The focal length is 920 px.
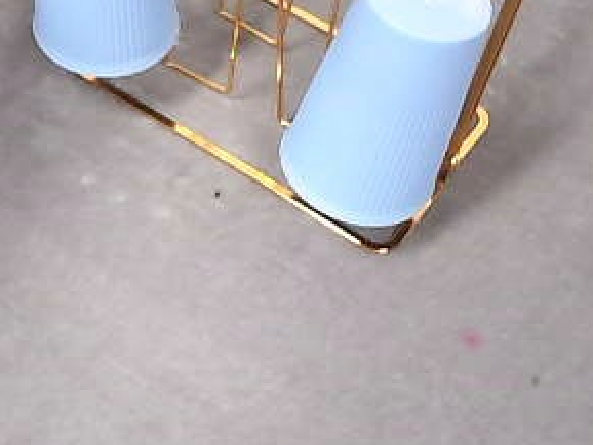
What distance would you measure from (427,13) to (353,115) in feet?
0.179

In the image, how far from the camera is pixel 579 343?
0.495 meters

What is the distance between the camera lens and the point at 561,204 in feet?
1.792

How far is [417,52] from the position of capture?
0.400 metres

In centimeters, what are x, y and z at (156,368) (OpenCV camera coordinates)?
(-6.9, 7.3, 45.5)

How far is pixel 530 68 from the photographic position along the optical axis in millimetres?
603

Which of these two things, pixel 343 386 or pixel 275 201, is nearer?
pixel 343 386

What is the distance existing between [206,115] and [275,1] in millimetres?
105

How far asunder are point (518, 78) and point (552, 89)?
0.021m

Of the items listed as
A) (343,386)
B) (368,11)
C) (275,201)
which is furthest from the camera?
(275,201)

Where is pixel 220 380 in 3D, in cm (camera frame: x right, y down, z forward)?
(-3.7, 7.9, 45.6)

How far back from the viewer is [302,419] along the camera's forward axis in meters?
0.450

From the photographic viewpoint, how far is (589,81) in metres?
0.603

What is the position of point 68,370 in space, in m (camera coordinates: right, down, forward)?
(-0.113, 0.073, 0.447)

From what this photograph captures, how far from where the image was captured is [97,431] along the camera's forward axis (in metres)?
0.431

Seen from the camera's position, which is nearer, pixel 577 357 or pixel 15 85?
pixel 577 357

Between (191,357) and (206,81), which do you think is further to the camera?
(206,81)

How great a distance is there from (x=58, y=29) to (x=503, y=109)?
0.877 ft

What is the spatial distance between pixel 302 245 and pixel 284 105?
0.100m

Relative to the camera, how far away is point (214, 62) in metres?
0.578

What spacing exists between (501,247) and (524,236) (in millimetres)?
15

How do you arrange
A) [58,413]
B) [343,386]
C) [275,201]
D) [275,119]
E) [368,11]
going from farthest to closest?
[275,119] → [275,201] → [343,386] → [58,413] → [368,11]

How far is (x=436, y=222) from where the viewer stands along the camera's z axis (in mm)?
528
